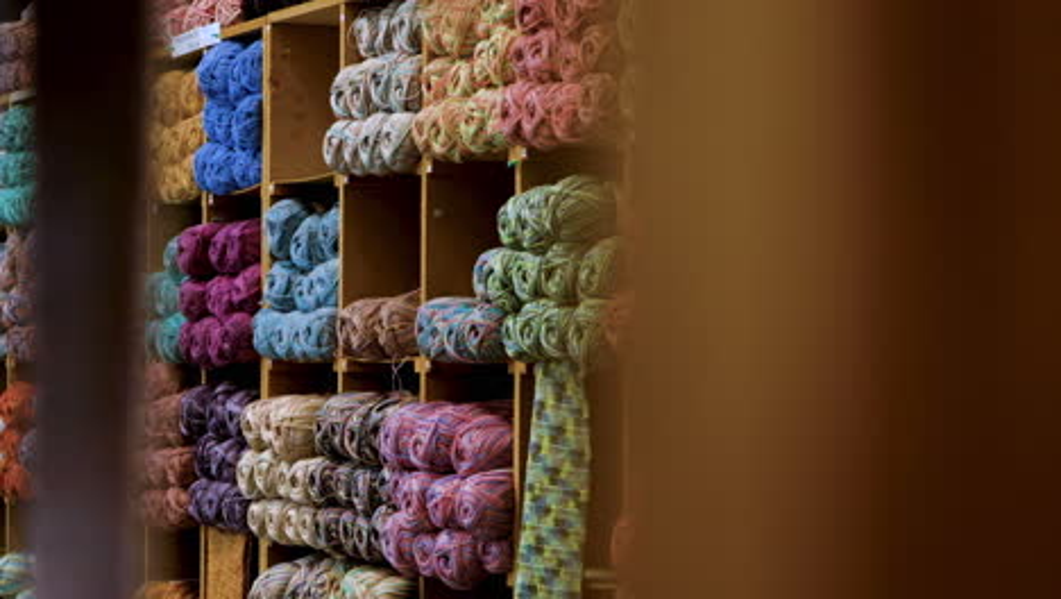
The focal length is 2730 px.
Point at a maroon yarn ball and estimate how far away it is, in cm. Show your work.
Location: (486, 504)
Endpoints: (479, 538), (493, 470)
Span in pixels = √((493 − 479)² + (538 − 470)²) = 69 px
True span ≈ 8.0 cm
Distance from the camera = focal length × true span ÷ span in pixels = 2730 × 8.0 ÷ 69 = 316.5 cm
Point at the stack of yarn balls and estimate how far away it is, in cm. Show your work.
Location: (452, 491)
Endpoints: (450, 405), (452, 586)
Span in pixels = √((452 − 450)² + (586 − 405)²) = 181 px
True span ≈ 21.2 cm
Distance from the camera = focal length × true span ÷ span in pixels = 2730 × 21.2 ÷ 181 = 319.8 cm
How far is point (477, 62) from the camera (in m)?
3.173
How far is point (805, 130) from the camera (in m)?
1.682
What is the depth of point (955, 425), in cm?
168.1
